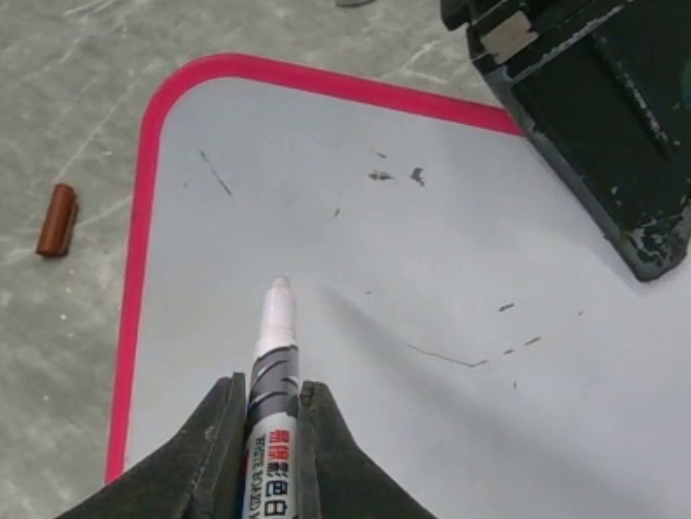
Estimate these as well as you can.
At what distance from the camera does the spot at pixel (289,389) appear? No need to be exact.
14 centimetres

Estimate the camera's range to the spot at pixel (509,148). No need to be exact.
21 centimetres

Determine whether the spot at pixel (597,171) is positioned farther from the camera than the spot at pixel (305,46).
no

Where along the depth axis is the spot at pixel (216,105), counting from the camera? No need to be exact.
20 centimetres

